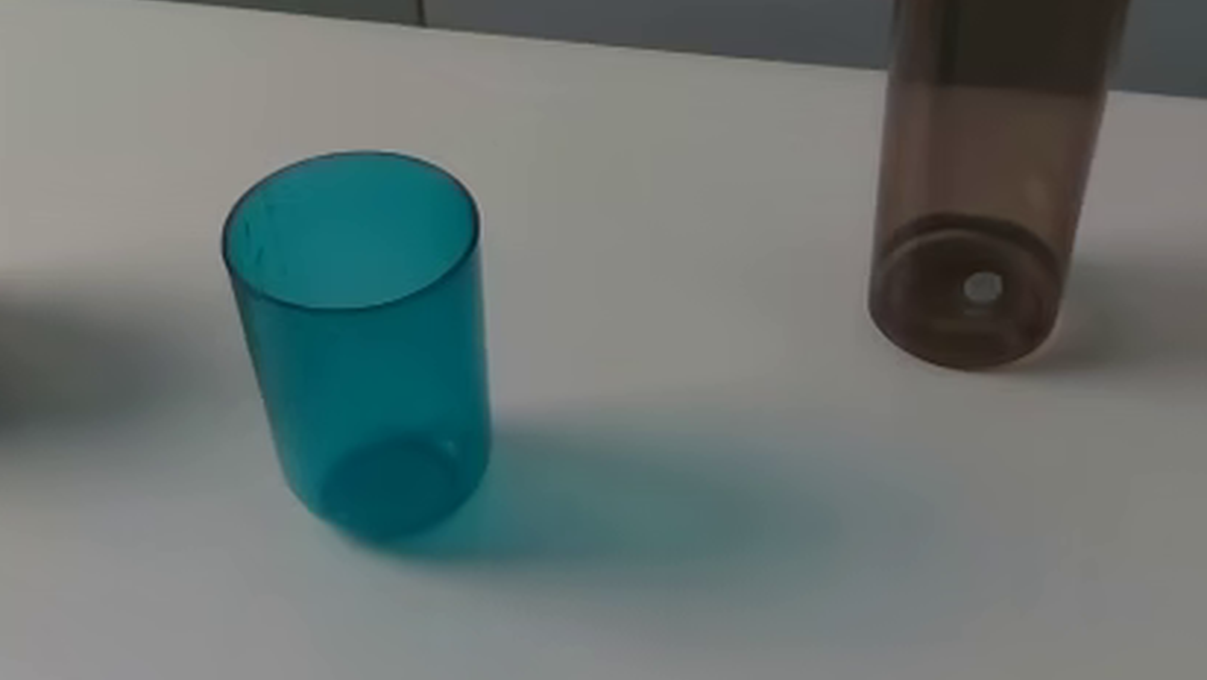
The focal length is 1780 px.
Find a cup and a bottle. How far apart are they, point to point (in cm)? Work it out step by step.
Cup: pixel (367, 347), depth ≈ 48.0 cm
Bottle: pixel (1006, 65), depth ≈ 50.7 cm
Offset across the image ≈ 19.5 cm
Depth offset = 50.7 − 48.0 = 2.7 cm
Distance = √(offset across the image² + depth offset²) = √(19.5² + 2.7²) = 19.7 cm
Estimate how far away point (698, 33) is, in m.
0.883
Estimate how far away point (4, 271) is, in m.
0.614
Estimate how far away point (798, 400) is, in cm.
57.1
